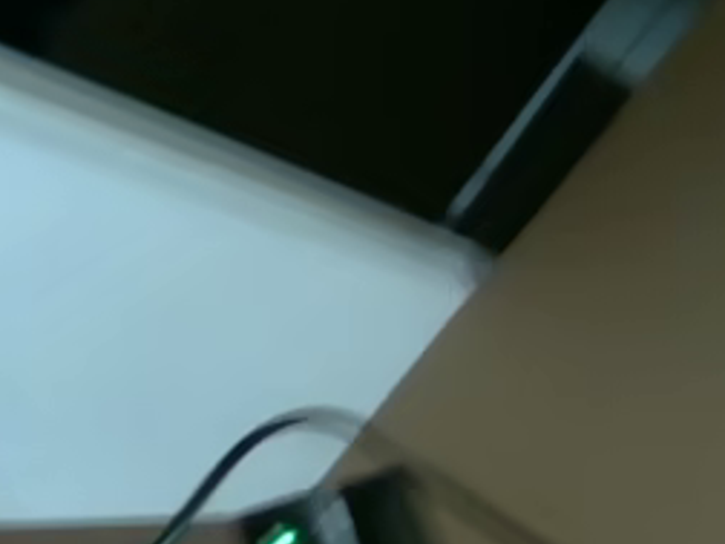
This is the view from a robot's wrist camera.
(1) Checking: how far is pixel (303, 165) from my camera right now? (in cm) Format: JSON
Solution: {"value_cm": 88.6}
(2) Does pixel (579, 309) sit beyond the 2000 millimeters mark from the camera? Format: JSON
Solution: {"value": false}
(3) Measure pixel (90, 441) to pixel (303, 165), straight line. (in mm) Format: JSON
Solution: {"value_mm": 321}
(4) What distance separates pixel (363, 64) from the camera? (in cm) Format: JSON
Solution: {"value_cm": 88.8}
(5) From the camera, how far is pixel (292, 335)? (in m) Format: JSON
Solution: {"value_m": 0.882}
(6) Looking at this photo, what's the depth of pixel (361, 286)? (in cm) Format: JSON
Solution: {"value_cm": 90.6}
